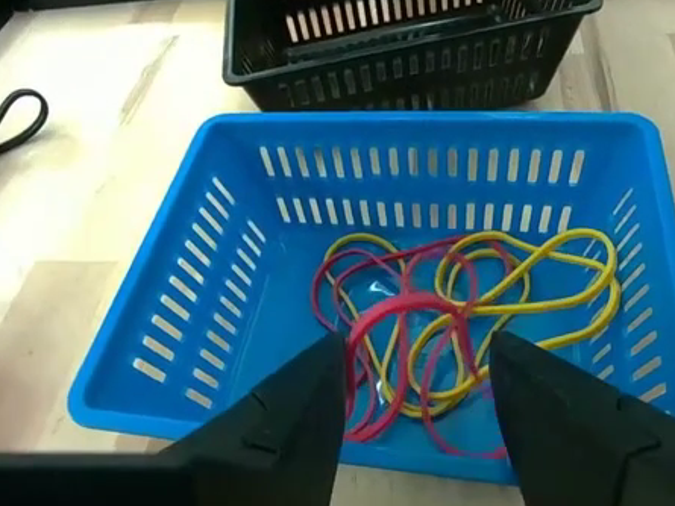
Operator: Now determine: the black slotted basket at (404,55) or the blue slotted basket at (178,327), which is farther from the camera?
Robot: black slotted basket
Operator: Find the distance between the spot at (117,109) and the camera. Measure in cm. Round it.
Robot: 30
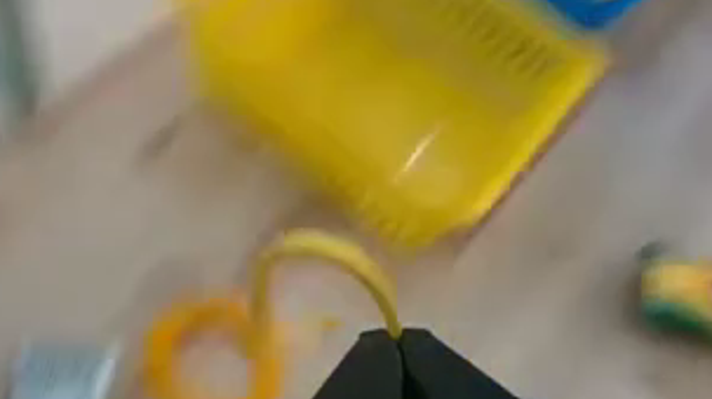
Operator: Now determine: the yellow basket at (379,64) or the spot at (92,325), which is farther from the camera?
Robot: yellow basket at (379,64)
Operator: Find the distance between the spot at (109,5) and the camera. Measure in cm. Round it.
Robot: 35
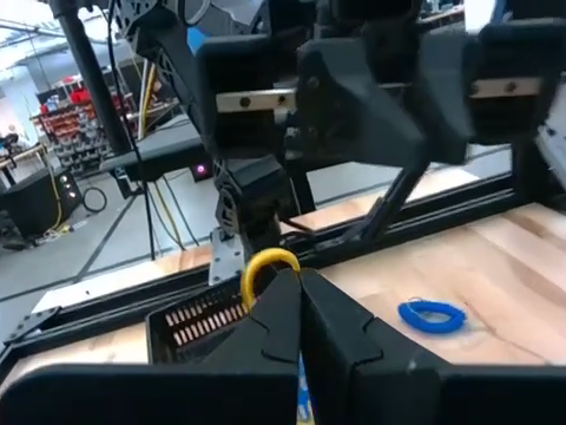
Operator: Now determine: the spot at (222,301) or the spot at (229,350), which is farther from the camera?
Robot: spot at (222,301)
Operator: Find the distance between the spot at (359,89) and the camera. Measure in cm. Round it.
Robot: 17
